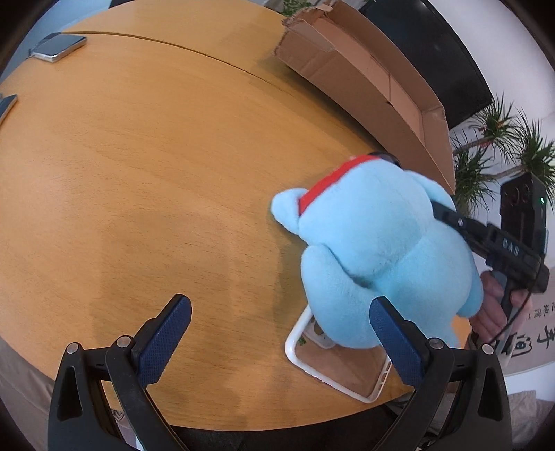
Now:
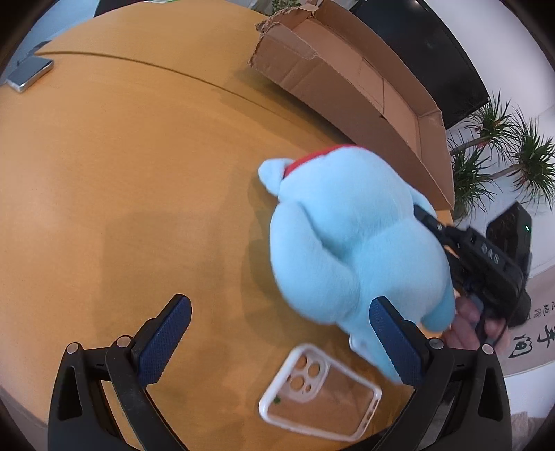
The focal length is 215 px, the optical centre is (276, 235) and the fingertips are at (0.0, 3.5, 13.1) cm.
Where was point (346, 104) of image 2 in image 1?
[357, 91]
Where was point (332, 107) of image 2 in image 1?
[344, 94]
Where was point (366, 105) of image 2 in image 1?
[375, 93]
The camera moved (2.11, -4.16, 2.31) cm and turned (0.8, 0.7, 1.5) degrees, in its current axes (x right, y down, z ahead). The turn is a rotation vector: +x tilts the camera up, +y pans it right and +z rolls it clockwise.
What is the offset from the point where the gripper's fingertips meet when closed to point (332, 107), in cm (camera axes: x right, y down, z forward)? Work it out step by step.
Same point in image 1: (344, 94)
Lens distortion: too large to triangulate
Depth ≈ 25.4 cm
Right of the camera ≈ 7.7 cm
Down from the camera ≈ -17.9 cm
From the fingertips = (right, down, depth) − fingertips = (7.7, -17.9, 25.4) − (0.0, 3.5, 13.1) = (7.7, -21.4, 12.3) cm
Would the fingertips close on that exact spot? no
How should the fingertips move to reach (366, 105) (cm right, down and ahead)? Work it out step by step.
Same point in image 1: (375, 93)
Lens distortion: too large to triangulate
Depth ≈ 22.2 cm
Right of the camera ≈ 11.6 cm
Down from the camera ≈ -16.7 cm
From the fingertips = (right, down, depth) − fingertips = (11.6, -16.7, 22.2) − (0.0, 3.5, 13.1) = (11.6, -20.2, 9.1) cm
Would the fingertips close on that exact spot? no
